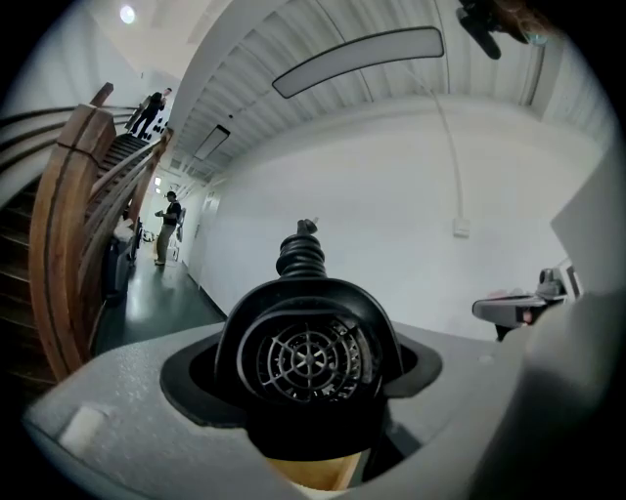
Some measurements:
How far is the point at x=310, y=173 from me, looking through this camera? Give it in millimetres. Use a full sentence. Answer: The point at x=310, y=173 is at a depth of 1246 mm.
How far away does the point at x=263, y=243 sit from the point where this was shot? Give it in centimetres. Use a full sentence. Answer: The point at x=263, y=243 sits 140.5 cm from the camera.
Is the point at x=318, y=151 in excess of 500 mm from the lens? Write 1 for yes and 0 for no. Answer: 1
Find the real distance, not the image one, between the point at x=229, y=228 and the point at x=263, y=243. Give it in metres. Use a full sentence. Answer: The Euclidean distance from the point at x=229, y=228 to the point at x=263, y=243 measures 0.876 m.
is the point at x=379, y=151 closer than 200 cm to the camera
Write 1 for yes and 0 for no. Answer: 1
